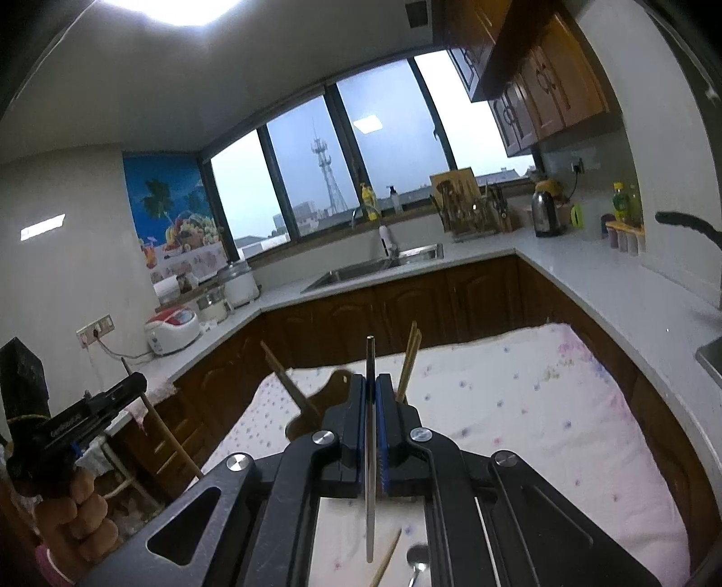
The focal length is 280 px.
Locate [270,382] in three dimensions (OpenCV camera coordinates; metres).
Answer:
(-0.273, 0.207, 0.736)

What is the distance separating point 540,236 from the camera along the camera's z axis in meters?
1.14

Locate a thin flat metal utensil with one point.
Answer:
[370, 506]

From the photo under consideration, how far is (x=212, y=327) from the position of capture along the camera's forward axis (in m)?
1.49

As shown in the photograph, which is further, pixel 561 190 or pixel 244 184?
pixel 244 184

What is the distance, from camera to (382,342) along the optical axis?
58.38 inches

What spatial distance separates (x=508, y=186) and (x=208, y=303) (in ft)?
6.83

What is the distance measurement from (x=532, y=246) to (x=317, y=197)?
5.187 feet

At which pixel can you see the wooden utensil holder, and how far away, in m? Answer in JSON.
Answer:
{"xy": [336, 384], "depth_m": 0.341}

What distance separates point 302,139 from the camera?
186.2cm

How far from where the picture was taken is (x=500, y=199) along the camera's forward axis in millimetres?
1418

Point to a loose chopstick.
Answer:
(386,560)

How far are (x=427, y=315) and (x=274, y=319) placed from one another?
87.3cm

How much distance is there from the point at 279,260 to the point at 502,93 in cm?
197.1

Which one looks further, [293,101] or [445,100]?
[293,101]

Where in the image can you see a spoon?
[415,556]

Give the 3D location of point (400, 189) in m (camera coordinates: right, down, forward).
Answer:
(0.240, -0.855, 1.856)

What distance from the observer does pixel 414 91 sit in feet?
5.11

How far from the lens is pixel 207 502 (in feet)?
0.16

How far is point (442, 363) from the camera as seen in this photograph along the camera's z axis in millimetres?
578
